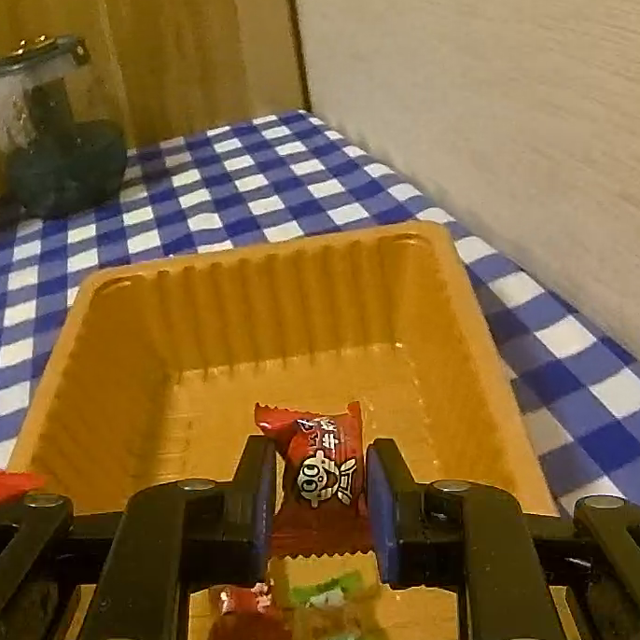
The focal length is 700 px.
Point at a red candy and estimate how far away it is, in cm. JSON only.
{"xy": [324, 512], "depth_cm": 13.5}
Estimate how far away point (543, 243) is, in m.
0.429
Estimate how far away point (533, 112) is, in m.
0.394
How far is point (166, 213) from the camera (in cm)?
61.6
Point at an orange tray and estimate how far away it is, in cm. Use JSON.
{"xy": [169, 352], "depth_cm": 41.1}
